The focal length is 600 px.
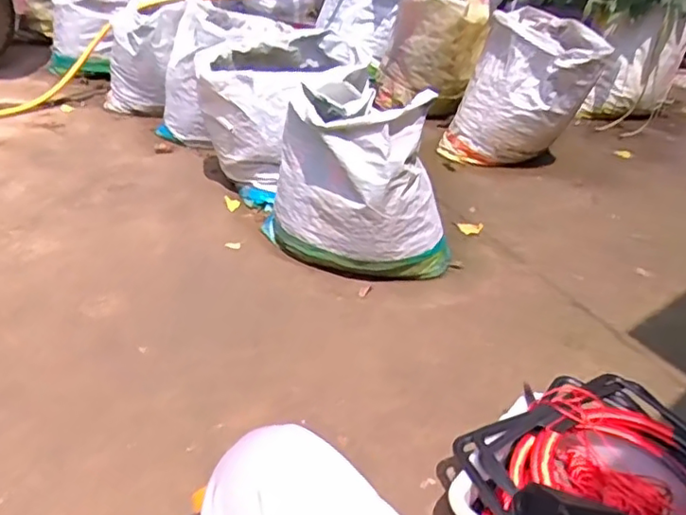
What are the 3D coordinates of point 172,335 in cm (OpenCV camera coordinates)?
(-34.4, 15.8, 120.4)

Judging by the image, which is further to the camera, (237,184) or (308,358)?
(237,184)

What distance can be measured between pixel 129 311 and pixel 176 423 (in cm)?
33.0

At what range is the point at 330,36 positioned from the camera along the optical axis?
1711 mm

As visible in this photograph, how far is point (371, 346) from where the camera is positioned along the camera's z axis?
121.3 cm

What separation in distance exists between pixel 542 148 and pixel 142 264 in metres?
1.35

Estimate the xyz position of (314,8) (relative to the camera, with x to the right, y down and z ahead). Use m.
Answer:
(-0.132, -1.151, 2.764)

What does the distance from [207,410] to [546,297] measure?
824 millimetres

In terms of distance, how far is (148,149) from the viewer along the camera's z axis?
74.77 inches

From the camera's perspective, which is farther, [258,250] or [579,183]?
[579,183]

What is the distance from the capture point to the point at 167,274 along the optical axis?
54.10 inches

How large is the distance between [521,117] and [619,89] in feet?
2.38

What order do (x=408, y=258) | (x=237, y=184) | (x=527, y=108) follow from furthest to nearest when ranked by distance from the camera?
(x=527, y=108) > (x=237, y=184) > (x=408, y=258)

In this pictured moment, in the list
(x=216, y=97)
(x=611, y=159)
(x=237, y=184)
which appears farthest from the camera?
(x=611, y=159)

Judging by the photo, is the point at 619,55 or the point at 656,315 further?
the point at 619,55

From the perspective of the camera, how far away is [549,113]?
6.159 ft

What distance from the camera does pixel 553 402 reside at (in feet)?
3.12

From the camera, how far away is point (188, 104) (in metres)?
1.87

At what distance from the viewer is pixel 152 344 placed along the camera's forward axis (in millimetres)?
1175

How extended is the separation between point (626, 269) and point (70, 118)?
5.994 ft

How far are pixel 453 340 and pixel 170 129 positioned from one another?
4.016 feet

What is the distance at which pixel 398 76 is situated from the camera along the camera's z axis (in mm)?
2328

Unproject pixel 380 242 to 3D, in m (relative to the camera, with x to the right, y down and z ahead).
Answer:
(0.084, -0.033, 1.331)
